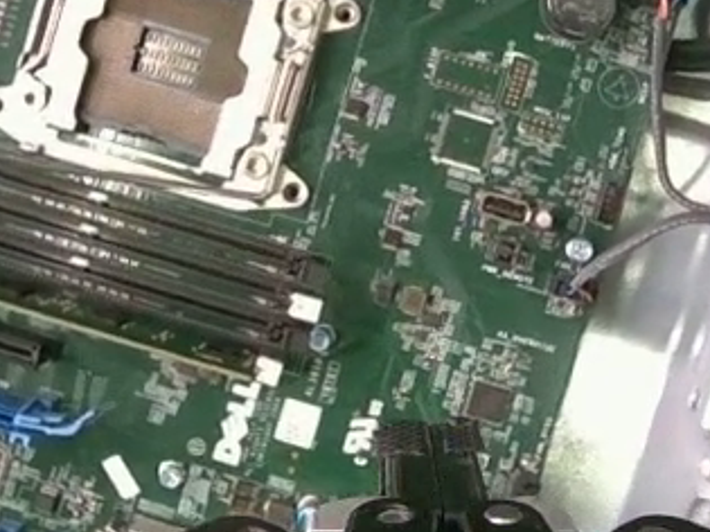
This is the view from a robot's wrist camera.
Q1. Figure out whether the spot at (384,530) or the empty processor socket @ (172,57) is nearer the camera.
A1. the spot at (384,530)

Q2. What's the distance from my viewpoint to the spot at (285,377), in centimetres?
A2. ~27.6cm

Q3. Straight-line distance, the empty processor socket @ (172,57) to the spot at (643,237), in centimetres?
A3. ~14.6cm

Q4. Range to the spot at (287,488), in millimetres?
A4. ~279mm

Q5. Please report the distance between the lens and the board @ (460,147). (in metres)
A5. ~0.266m

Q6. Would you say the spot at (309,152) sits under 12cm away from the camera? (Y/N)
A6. N

